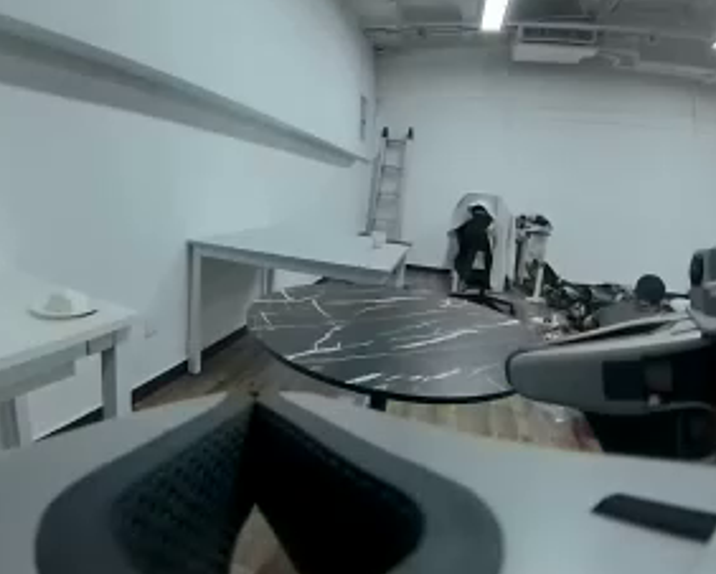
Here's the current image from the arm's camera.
the spot at pixel (143, 262) camera distance:
1.47 m.
the spot at pixel (524, 90) vs the spot at pixel (311, 209) farther:
The spot at pixel (524, 90).
measured depth of the spot at pixel (516, 420):
2.00 m.
closest to lens, the spot at pixel (585, 36) or the spot at pixel (389, 44):
The spot at pixel (585, 36).
the spot at pixel (597, 267) distance from viewpoint:
4.78 m.
